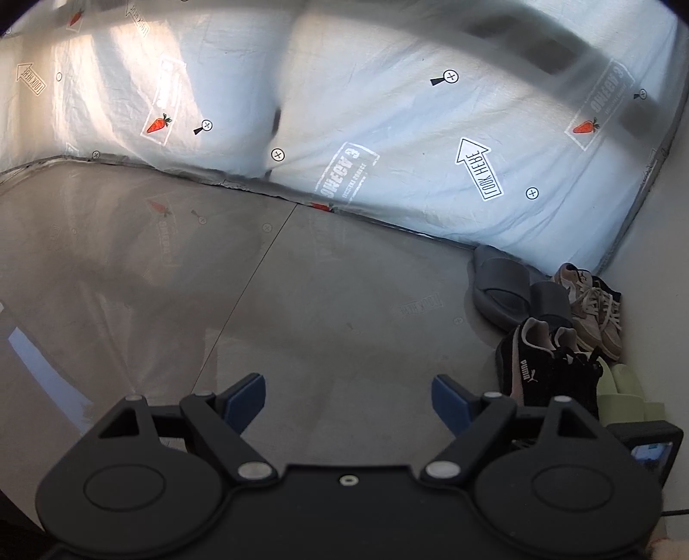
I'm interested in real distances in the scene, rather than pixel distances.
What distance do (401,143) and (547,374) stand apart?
0.490m

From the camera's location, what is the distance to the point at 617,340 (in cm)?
53.5

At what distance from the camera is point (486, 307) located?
523 millimetres

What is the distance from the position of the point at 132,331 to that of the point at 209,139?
0.494 metres

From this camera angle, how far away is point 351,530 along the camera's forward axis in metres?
0.044

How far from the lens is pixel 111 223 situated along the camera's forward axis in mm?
471

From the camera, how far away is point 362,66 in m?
0.483

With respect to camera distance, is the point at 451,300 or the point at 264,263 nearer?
the point at 264,263

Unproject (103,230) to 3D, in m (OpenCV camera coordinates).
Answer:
(-0.456, -0.125, 0.453)

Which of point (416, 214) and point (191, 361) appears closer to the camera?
point (191, 361)

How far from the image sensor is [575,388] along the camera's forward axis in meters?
0.347

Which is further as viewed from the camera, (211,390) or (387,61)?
(387,61)

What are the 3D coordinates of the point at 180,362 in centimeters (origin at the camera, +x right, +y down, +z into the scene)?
(-19.6, 7.4, 32.8)

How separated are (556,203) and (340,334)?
0.570m

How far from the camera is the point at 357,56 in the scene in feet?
1.541

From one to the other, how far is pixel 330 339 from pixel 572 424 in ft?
1.159

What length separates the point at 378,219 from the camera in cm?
68.9

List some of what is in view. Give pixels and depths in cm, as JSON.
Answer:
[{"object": "glossy grey tiled floor", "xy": [258, 310], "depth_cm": 41.8}]
